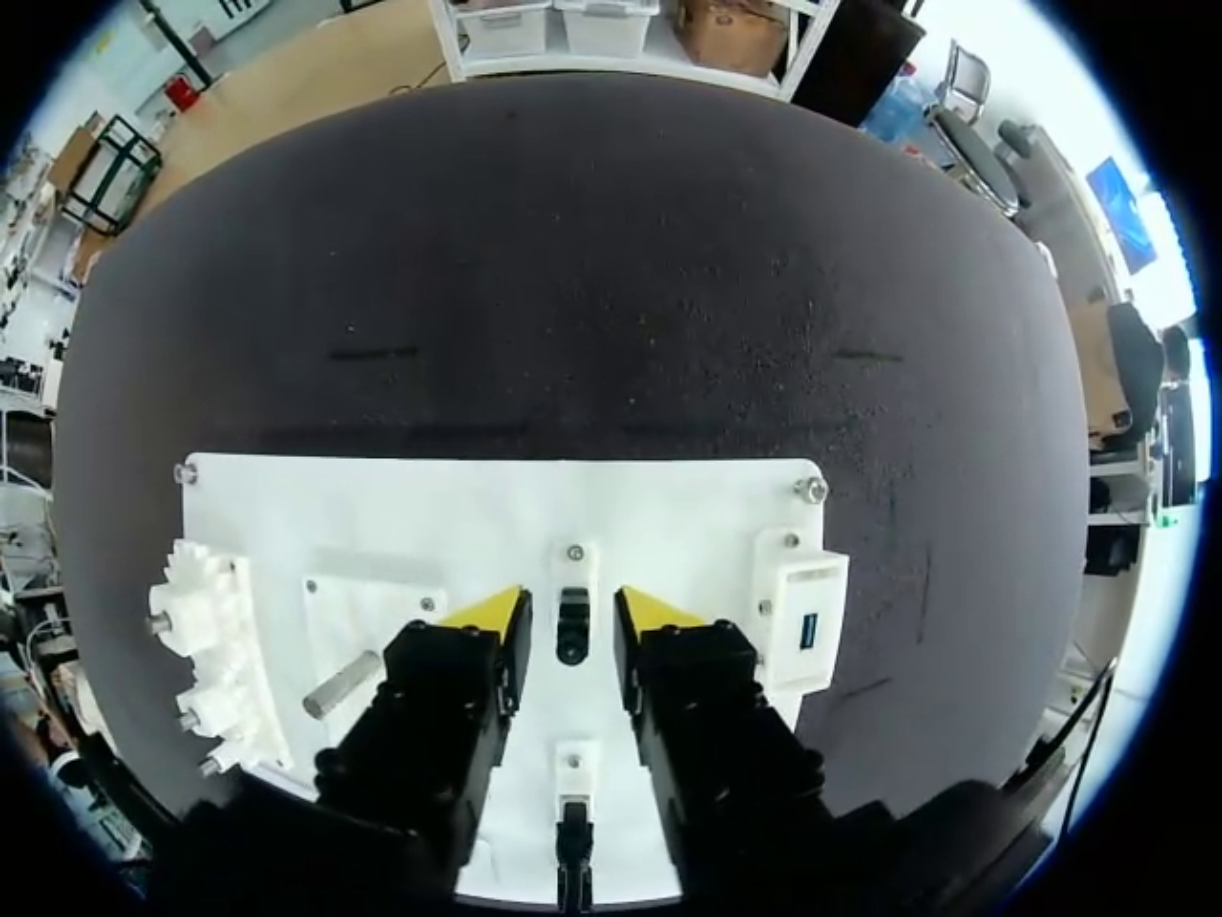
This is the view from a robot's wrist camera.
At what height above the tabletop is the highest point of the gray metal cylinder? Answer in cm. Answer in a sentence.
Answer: It reaches 5.6 centimeters.
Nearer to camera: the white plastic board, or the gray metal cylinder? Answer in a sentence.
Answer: The closer one is the gray metal cylinder.
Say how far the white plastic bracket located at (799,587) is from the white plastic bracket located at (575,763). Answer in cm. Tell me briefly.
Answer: Roughly 10.6 centimeters.
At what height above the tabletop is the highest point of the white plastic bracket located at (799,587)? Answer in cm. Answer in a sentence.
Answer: Its top is 2.9 centimeters up.
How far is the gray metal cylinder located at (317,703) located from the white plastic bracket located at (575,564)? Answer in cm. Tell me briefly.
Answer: About 9.4 centimeters, straight-line.
